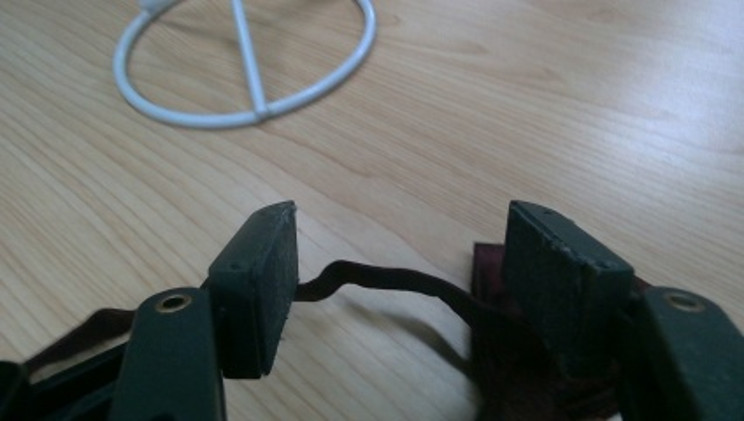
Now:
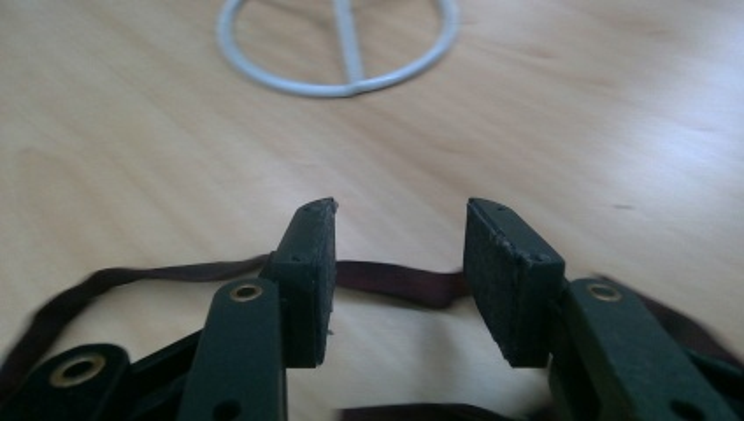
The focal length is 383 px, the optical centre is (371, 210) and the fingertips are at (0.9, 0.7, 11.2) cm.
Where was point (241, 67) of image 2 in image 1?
[136, 104]
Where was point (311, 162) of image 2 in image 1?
[211, 206]
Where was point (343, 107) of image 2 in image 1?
[248, 137]
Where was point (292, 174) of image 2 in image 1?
[188, 225]
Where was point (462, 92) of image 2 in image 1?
[383, 103]
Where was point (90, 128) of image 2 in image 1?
out of view
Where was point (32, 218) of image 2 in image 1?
out of view
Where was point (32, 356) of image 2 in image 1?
out of view
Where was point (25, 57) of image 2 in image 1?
out of view
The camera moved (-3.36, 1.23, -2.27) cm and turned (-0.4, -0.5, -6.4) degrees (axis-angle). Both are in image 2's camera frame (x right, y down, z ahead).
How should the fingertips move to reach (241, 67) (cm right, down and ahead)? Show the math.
Same point in image 1: (136, 104)
Lens distortion: small
Without the rotation = (136, 104) rotated by (0.4, 0.5, 6.4) degrees = (153, 76)
Disparity in x = 153 - 241 = -88 px
Pixels from centre = 153 - 371 = -218 px
Depth = (focal length * move right - pixels from centre * move ahead) / disparity = (383 * (-3.36) - (-218) * (-2.27)) / (-88) = (-1286.88 - 494.86) / (-88) = -1781.74 / (-88) = 20.2 cm
Right of the camera = (x - centre x) * depth / focal length = (241 - 371) * 20.2 / 383 = -6.9 cm
Down from the camera = (y - centre y) * depth / focal length = (67 - 210) * 20.2 / 383 = -7.5 cm
From the fingertips = (right, down, depth) - fingertips = (-6.9, -7.5, 20.2) - (0.9, 0.7, 11.2) = (-7.8, -8.2, 9.0) cm
If I closed now, would that point be between the fingertips? no
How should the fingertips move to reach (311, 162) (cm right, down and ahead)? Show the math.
Same point in image 1: (211, 206)
Lens distortion: small
Without the rotation = (211, 206) rotated by (0.4, 0.5, 6.4) degrees = (216, 186)
Disparity in x = 216 - 311 = -95 px
Pixels from centre = 216 - 371 = -155 px
Depth = (focal length * move right - pixels from centre * move ahead) / disparity = (383 * (-3.36) - (-155) * (-2.27)) / (-95) = (-1286.88 - 351.85) / (-95) = -1638.73 / (-95) = 17.2 cm
Right of the camera = (x - centre x) * depth / focal length = (311 - 371) * 17.2 / 383 = -2.7 cm
Down from the camera = (y - centre y) * depth / focal length = (162 - 210) * 17.2 / 383 = -2.2 cm
From the fingertips = (right, down, depth) - fingertips = (-2.7, -2.2, 17.2) - (0.9, 0.7, 11.2) = (-3.6, -2.9, 6.0) cm
If I closed now, would that point be between the fingertips? no
